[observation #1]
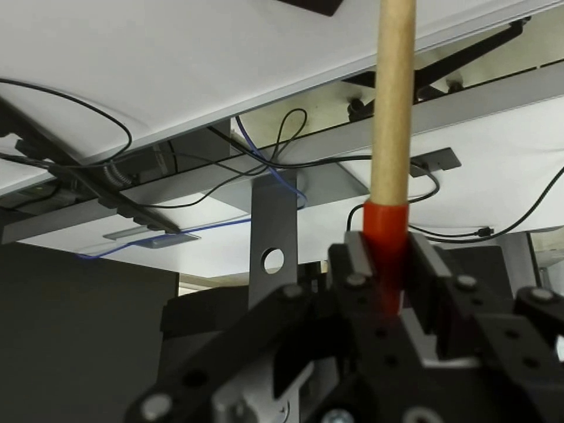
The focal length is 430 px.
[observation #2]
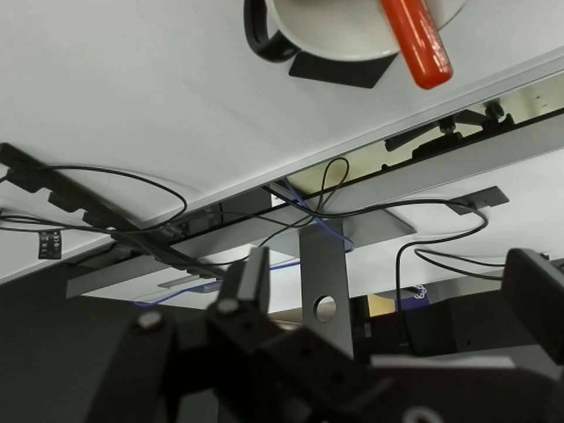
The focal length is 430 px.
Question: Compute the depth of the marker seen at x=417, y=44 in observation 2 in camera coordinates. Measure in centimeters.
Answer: 19.3 cm.

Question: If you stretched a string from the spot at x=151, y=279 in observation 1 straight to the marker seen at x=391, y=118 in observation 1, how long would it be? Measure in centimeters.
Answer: 134.3 cm.

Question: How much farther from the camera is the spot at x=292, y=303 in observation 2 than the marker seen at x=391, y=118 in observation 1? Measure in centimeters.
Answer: 108.1 cm.

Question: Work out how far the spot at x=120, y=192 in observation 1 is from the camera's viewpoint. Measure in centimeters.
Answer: 73.4 cm.

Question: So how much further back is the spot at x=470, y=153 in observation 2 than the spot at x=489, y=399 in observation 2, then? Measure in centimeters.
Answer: 44.4 cm.

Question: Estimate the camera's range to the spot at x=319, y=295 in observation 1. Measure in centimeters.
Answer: 13.0 cm.

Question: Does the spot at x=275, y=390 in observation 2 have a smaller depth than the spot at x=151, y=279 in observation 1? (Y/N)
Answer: Y.

